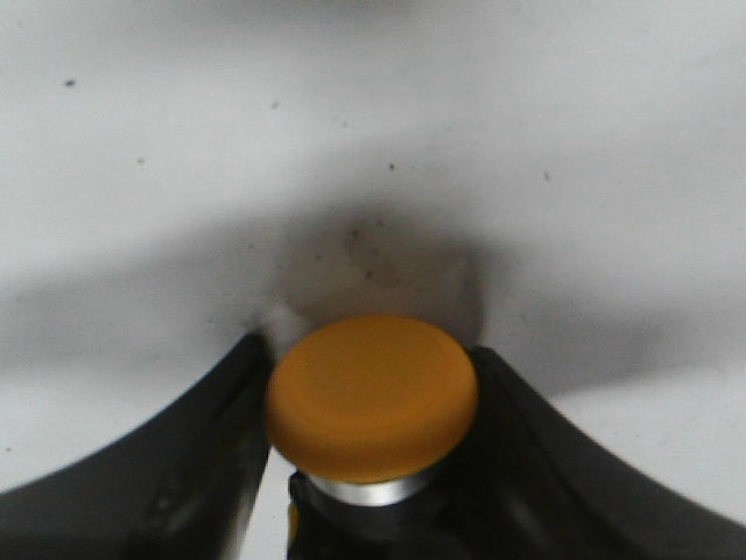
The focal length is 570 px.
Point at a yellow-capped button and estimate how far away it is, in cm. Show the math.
Position in the image: (371, 397)
Opposite edges: (266, 399), (476, 399)
Apparent size = 476 - 266 = 210 px
True size ~ 3.7 cm
Depth = focal length * true size / apparent size = 570 * 3.7 / 210 = 10.0 cm
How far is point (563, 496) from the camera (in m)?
0.073
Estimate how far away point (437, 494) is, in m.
0.103
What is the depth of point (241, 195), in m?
0.105
